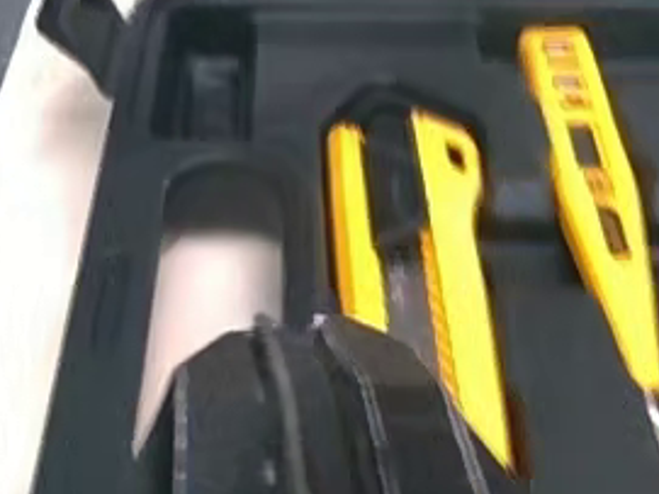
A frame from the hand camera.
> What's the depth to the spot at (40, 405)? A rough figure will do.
0.19 meters, roughly.
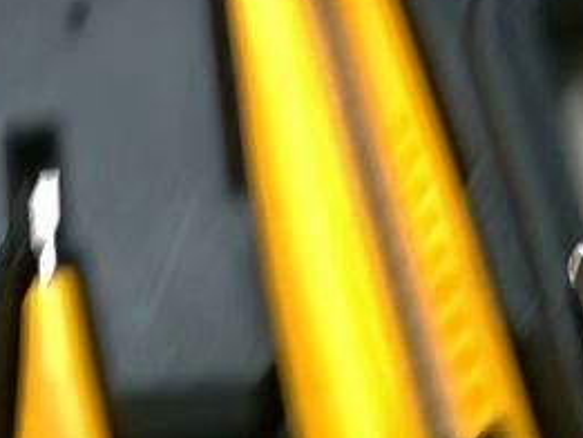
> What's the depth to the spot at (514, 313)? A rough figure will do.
0.11 meters, roughly.
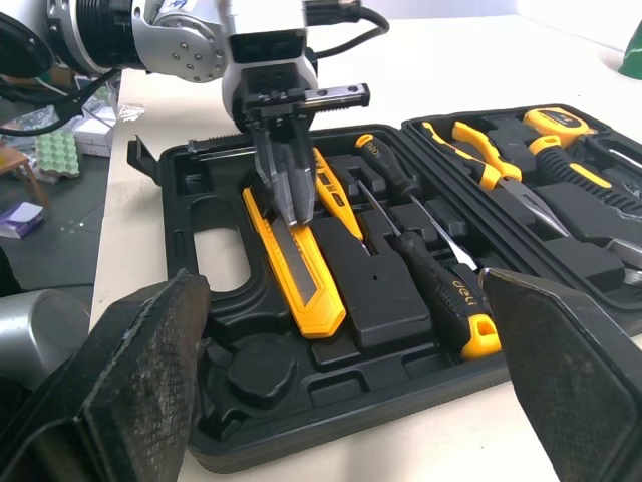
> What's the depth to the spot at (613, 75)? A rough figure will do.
0.53 meters, roughly.
